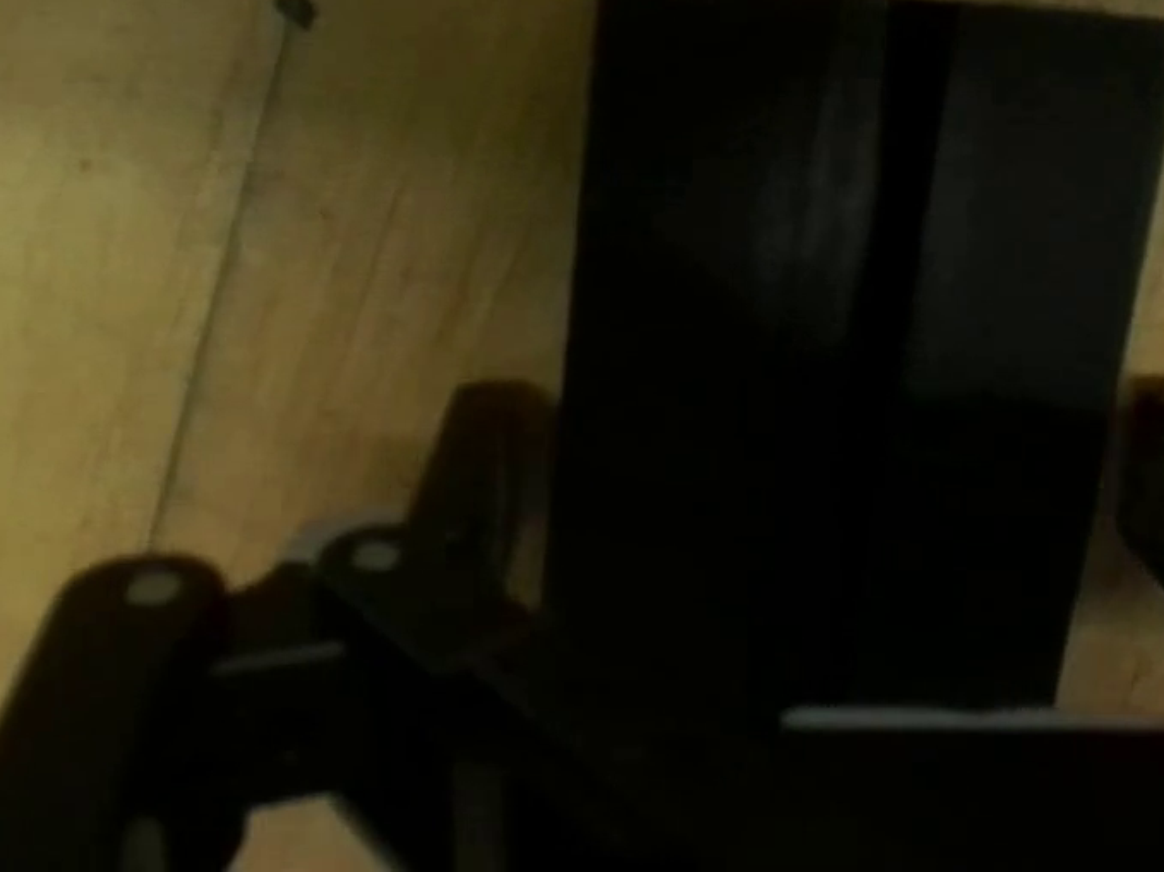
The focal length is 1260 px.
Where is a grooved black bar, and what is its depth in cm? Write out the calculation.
Location: (876, 158)
Edge pixels: (569, 334), (1115, 387)
Size in pixels = √((1115 - 569)² + (387 - 334)²) = 549 px
True size ≈ 6.5 cm
Depth = focal length · true size / size in pixels = 1260 · 6.5 / 549 = 14.9 cm
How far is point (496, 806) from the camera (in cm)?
9.7
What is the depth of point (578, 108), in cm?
14.8
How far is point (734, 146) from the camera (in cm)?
14.1
